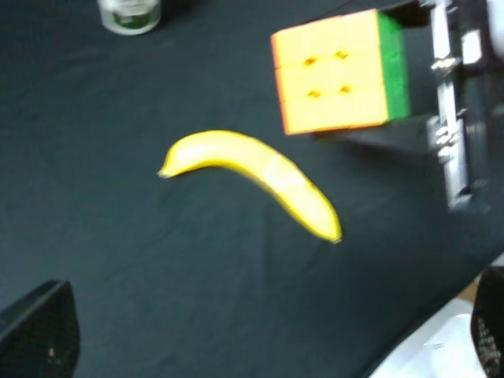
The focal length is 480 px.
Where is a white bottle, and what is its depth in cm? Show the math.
Location: (130, 14)
Opposite edges: (101, 18), (161, 18)
Size in the image = 161 - 101 = 60 px
Real size ~ 6.2 cm
Distance = focal length * real size / size in the image = 480 * 6.2 / 60 = 49.6 cm
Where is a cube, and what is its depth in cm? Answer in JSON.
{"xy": [339, 71], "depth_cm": 25.9}
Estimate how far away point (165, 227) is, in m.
0.471
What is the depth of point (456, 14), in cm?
25.6
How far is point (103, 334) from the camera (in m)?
0.436
